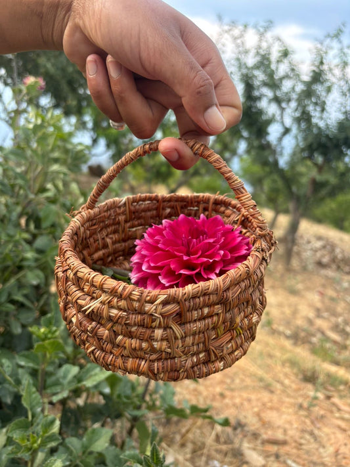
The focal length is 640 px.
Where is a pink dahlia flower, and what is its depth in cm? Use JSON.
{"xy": [187, 252], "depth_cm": 45.9}
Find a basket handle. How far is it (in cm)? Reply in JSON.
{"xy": [196, 150], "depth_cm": 47.3}
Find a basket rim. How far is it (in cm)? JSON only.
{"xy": [167, 292], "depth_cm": 39.0}
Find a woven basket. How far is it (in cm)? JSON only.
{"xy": [169, 312], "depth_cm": 39.0}
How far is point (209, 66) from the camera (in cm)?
51.3
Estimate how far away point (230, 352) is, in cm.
42.2
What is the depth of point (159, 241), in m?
0.47
